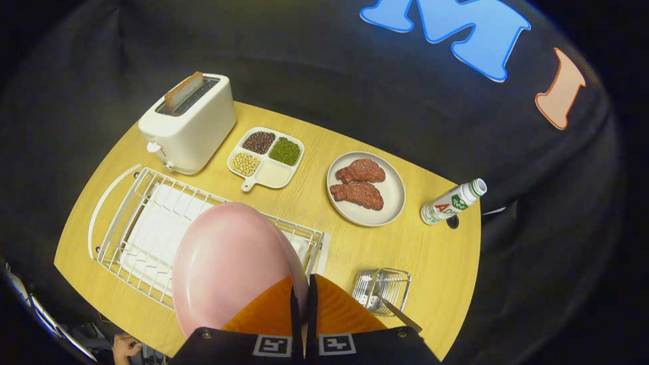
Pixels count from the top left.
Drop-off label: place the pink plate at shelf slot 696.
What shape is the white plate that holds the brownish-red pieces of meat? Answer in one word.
Round

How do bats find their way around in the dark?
Many bats make high-pitched sounds and listen for the echoes.

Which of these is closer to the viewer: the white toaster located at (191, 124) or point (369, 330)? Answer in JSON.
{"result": "point (369, 330)"}

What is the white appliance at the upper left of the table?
It is a toaster with a slice of bread sticking out of the top.

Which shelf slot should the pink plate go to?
Shelf slot 696

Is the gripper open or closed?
Closed, or nearly closed

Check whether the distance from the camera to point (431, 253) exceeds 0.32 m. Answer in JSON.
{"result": true}

